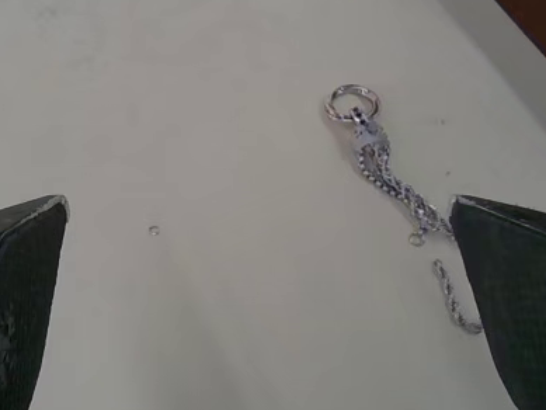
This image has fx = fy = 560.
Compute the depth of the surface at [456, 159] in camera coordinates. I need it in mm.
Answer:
~207 millimeters
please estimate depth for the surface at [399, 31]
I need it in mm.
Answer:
~230 millimeters
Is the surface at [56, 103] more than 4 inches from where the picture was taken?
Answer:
yes
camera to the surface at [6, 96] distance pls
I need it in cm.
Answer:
~22 centimeters
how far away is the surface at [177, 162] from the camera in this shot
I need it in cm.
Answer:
~20 centimeters
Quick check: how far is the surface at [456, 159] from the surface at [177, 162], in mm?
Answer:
~102 millimeters
